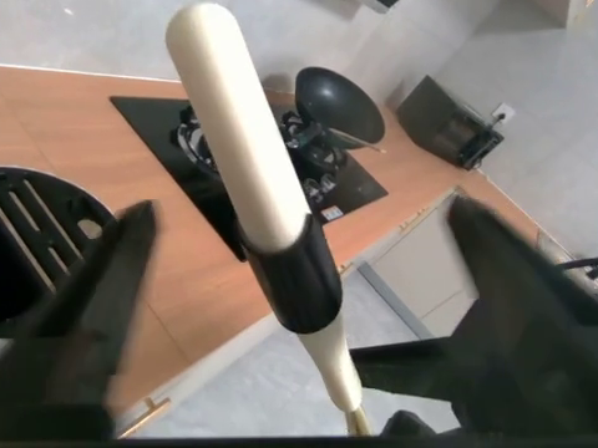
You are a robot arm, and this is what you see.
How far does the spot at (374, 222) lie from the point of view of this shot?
98 centimeters
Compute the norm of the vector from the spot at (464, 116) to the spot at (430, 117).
13 centimeters
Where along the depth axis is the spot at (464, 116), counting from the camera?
161 centimeters
